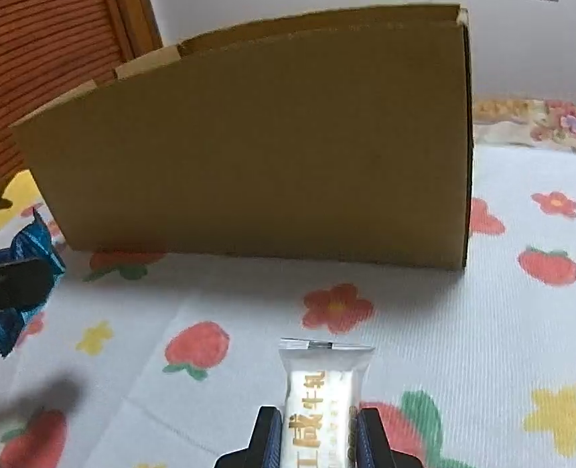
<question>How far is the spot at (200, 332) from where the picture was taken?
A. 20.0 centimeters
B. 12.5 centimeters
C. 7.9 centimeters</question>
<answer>A. 20.0 centimeters</answer>
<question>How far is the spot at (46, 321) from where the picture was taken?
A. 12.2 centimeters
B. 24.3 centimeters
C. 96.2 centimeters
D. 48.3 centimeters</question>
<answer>B. 24.3 centimeters</answer>
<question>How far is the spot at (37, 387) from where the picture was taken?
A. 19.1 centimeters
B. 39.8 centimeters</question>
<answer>A. 19.1 centimeters</answer>
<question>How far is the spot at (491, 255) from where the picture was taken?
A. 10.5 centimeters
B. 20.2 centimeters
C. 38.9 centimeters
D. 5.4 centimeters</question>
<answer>B. 20.2 centimeters</answer>
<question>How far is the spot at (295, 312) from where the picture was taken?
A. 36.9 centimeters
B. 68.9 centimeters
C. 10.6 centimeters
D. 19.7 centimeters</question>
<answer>D. 19.7 centimeters</answer>
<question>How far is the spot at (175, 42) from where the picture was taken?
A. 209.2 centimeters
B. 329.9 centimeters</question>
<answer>A. 209.2 centimeters</answer>
